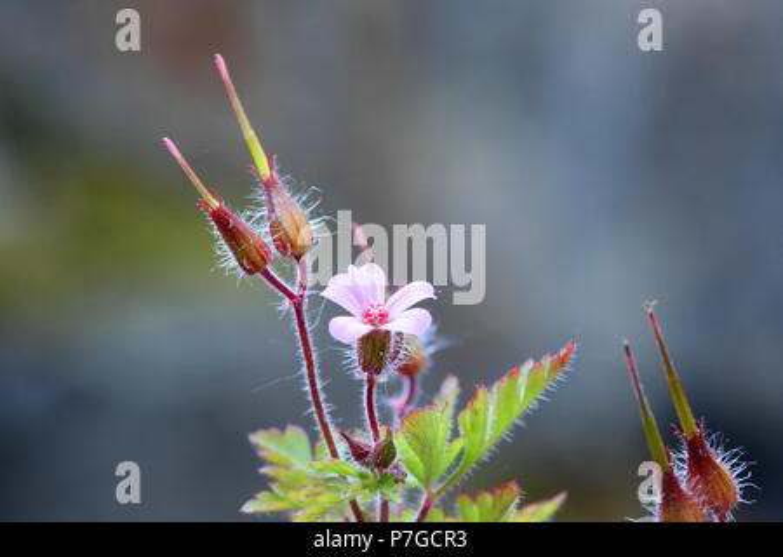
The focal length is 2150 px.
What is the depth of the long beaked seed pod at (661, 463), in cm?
24.1
